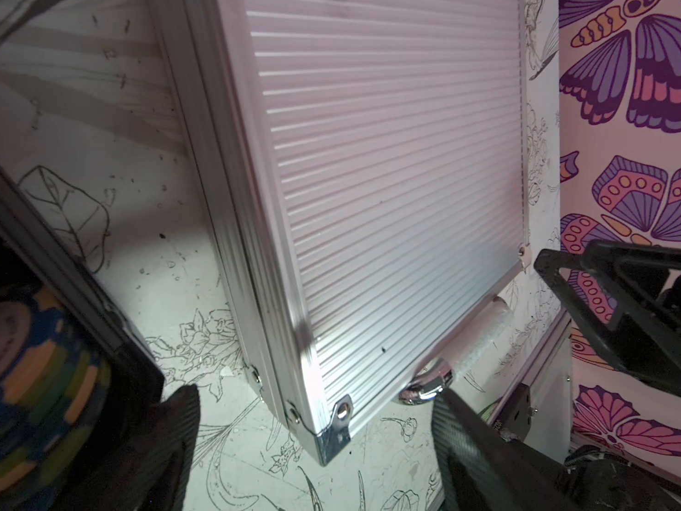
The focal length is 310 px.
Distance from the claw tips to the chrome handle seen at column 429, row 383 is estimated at 7.8cm.
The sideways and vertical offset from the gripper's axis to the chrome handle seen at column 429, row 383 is 5.3cm right and 4.1cm down.
